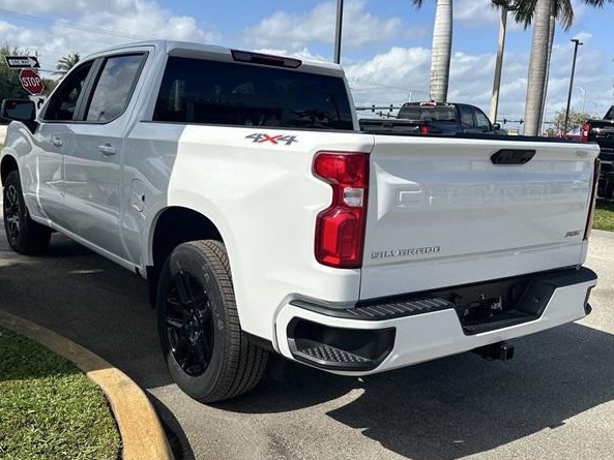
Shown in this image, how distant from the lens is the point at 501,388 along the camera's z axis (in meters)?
4.01

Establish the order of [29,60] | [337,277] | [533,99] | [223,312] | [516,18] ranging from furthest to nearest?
[516,18] > [533,99] > [29,60] > [223,312] > [337,277]

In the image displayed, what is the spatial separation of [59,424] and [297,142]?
1.76 meters

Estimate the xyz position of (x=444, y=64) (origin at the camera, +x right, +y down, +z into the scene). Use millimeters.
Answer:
(3397, -4086, 15469)

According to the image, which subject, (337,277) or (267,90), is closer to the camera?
(337,277)

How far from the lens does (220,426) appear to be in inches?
132

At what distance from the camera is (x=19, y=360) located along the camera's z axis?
3.68 metres

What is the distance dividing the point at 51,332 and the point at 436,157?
2.87 metres

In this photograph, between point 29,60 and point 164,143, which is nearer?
point 164,143

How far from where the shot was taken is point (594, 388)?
13.5 feet

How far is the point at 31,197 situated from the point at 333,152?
4237mm

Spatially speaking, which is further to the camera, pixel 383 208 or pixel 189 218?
pixel 189 218

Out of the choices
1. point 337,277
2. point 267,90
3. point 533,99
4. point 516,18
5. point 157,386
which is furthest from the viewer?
point 516,18

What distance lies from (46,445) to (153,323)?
2083mm

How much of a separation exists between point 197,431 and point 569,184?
97.0 inches

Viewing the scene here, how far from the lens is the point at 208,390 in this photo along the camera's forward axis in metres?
3.39

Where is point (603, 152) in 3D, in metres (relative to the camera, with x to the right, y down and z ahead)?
(5.70, -1.49, 12.08)

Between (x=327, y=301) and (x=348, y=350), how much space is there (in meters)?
0.24

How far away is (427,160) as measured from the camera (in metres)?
2.81

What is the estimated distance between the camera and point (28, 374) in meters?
3.50

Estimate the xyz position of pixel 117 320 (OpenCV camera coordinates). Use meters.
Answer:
(-1.48, 0.71, 4.84)

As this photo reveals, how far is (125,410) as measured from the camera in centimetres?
316

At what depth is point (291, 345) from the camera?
9.21ft
